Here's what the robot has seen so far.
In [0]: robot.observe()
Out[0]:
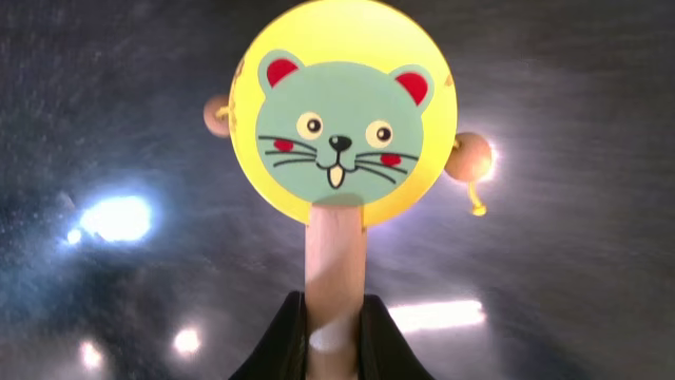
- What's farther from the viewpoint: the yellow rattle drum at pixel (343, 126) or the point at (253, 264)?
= point at (253, 264)
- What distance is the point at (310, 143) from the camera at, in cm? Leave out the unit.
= 8.1
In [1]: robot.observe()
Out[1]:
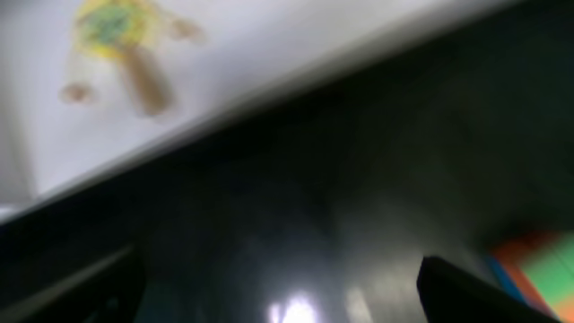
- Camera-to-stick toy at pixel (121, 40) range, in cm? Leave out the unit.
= 18.5
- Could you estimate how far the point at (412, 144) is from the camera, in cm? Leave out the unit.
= 22.8
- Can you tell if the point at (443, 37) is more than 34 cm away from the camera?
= No.
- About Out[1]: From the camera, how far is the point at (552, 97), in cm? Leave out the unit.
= 21.7
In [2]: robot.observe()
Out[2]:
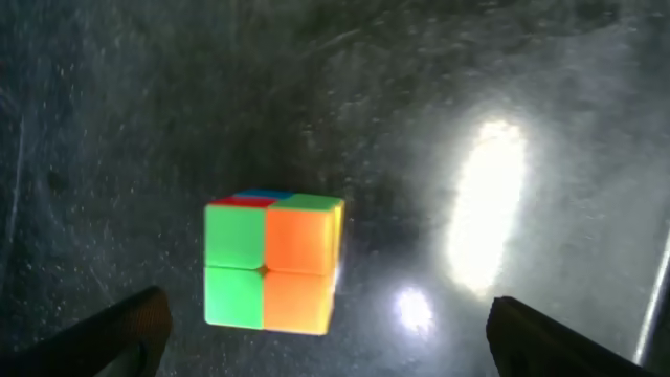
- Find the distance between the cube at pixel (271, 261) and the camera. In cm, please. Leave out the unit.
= 13.1
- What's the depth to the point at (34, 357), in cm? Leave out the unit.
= 6.0
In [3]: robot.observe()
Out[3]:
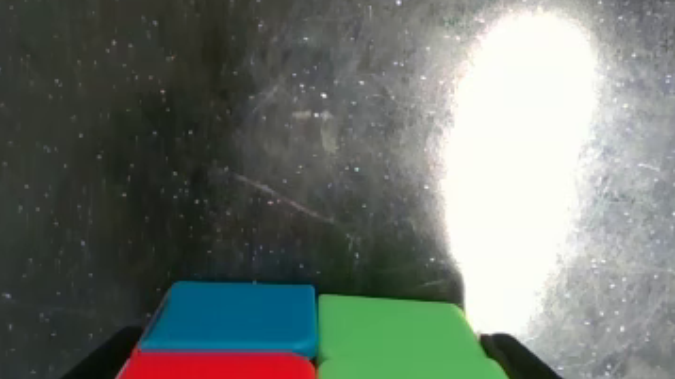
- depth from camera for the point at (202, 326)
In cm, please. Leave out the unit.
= 9.2
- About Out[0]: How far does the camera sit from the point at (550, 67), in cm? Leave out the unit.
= 11.5
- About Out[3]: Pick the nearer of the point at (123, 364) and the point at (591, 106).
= point at (123, 364)
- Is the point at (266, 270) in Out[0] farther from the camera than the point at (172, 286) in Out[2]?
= No.
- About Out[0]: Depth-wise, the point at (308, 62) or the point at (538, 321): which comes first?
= point at (308, 62)
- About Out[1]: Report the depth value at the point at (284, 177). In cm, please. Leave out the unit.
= 24.0
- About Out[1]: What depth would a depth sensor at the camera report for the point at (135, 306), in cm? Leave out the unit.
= 9.0
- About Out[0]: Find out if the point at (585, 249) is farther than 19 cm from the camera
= No.
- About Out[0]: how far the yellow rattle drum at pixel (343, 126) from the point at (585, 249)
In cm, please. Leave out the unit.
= 12.8
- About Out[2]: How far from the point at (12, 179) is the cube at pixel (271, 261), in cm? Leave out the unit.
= 17.5
